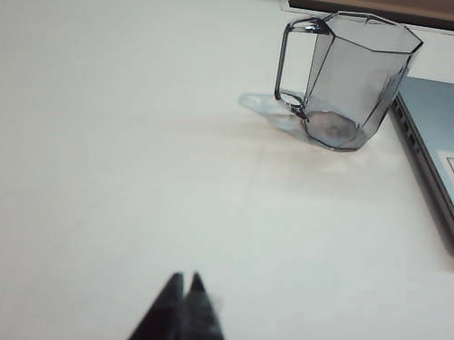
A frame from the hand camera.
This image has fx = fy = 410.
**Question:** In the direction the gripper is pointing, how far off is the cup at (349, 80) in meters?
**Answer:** Roughly 0.234 metres

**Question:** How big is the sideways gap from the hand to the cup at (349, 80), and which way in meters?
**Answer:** Right: 0.104 metres

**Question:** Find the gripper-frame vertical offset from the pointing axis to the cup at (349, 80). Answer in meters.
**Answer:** Down: 0.046 metres

